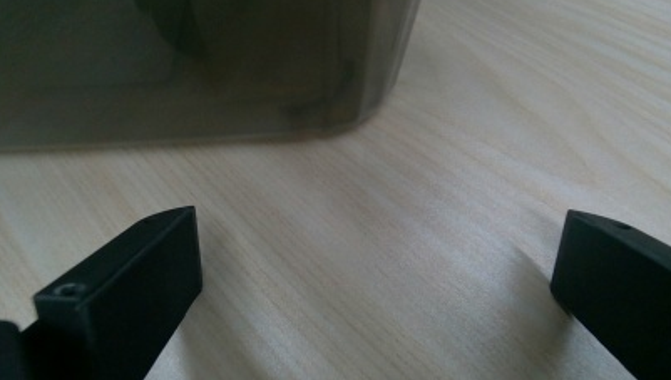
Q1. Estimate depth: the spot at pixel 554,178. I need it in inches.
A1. That's 4.4 in.

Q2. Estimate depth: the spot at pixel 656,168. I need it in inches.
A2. That's 4.4 in.

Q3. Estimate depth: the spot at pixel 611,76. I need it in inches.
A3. That's 5.1 in.

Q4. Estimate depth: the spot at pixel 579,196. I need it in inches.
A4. That's 4.2 in.

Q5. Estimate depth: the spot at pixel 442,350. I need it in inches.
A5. That's 3.5 in.

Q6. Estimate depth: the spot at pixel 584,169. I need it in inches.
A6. That's 4.4 in.

